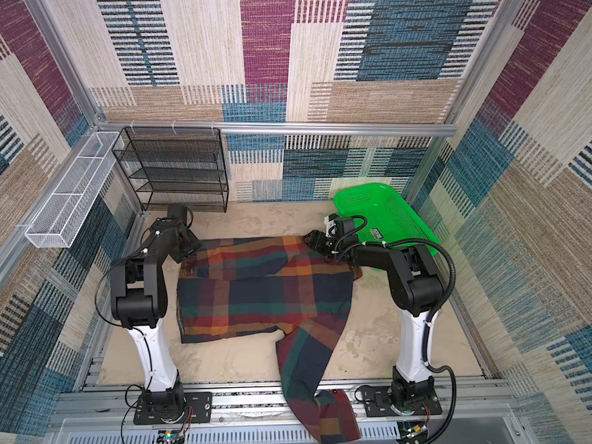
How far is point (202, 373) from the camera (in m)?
0.81
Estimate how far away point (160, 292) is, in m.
0.56
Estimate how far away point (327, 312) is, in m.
0.91
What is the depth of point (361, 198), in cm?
119.0
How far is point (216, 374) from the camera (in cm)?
79.8
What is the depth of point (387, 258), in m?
0.61
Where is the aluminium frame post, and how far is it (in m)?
(448, 124), 0.963 m
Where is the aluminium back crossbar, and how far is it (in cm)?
(448, 128), 96.3 cm
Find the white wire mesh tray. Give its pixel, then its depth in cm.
(63, 216), 73.1 cm
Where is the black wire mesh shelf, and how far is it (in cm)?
(168, 168), 112.8 cm
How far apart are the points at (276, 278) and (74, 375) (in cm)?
68.1
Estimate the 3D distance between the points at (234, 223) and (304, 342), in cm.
55.6
